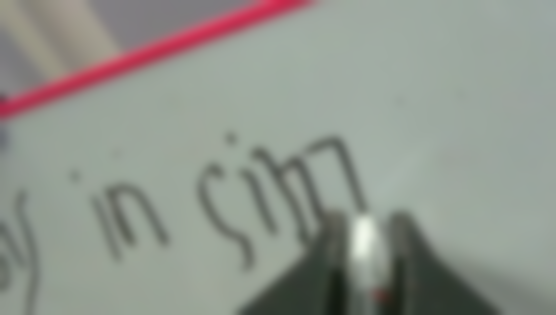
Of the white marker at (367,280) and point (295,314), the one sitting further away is the white marker at (367,280).
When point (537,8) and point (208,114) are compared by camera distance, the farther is point (208,114).
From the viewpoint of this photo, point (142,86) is 0.22 metres away.
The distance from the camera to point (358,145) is 0.19 metres.
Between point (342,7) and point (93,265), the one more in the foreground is point (342,7).
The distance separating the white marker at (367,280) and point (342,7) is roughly 0.10 metres.
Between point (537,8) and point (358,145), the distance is 0.07 metres.
